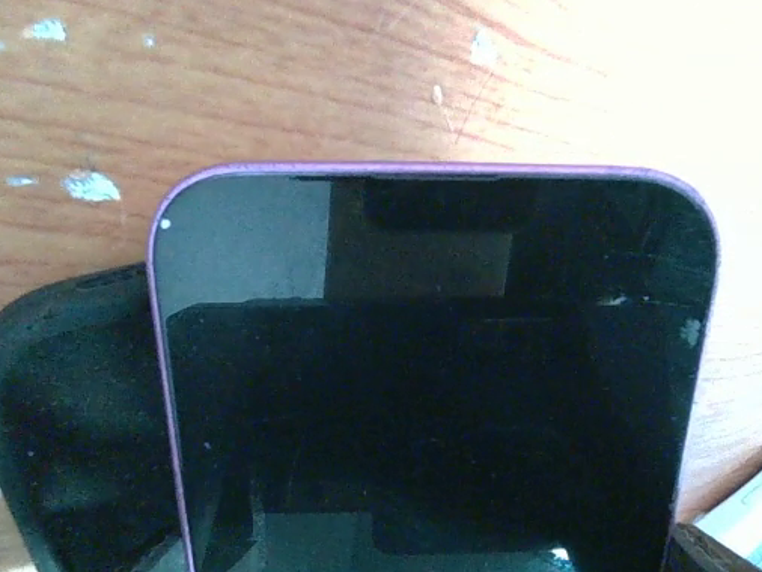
Trimming the image from the top edge downward, which of the phone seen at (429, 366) or the white fleck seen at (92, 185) stays visible longer?
[A] the white fleck [B] the phone
Answer: [B]
Would a person facing the camera need to reach to their left to get the white fleck?
[A] no [B] yes
Answer: [A]
To slide the white fleck to the nearest side edge of the photo, which way should it move, left or right?
[A] left [B] right
Answer: [A]
Rotate this image 180 degrees: would the white fleck then appear lower than the phone?
[A] no [B] yes
Answer: [B]
